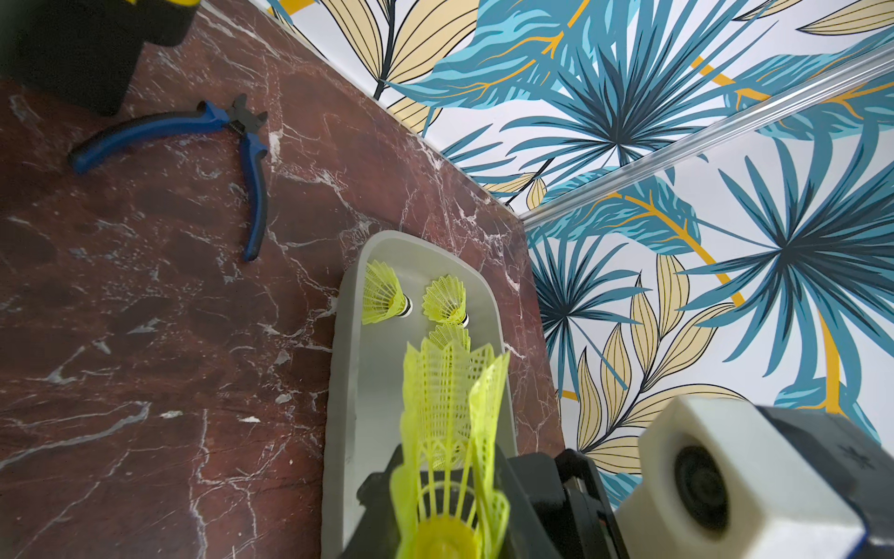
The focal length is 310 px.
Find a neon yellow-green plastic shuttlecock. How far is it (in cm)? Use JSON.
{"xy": [445, 294], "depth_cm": 43.6}
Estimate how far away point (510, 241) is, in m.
0.752
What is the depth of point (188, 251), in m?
0.240
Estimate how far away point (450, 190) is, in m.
0.587
